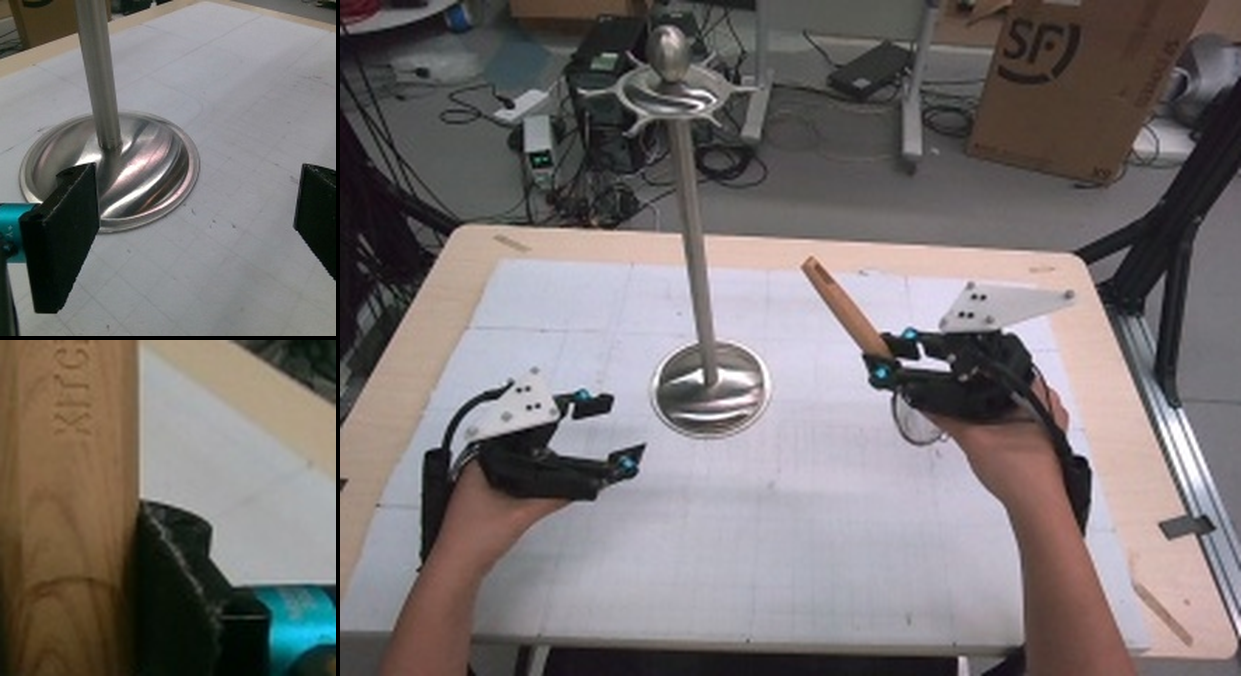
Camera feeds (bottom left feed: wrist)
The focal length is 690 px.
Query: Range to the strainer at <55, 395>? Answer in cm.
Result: 9.3 cm
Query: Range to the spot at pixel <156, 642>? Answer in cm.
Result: 9.4 cm
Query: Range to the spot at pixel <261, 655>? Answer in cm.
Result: 7.8 cm
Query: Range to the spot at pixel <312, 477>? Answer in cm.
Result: 46.0 cm
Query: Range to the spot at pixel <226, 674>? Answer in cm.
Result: 7.8 cm
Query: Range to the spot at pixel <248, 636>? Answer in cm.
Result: 7.7 cm
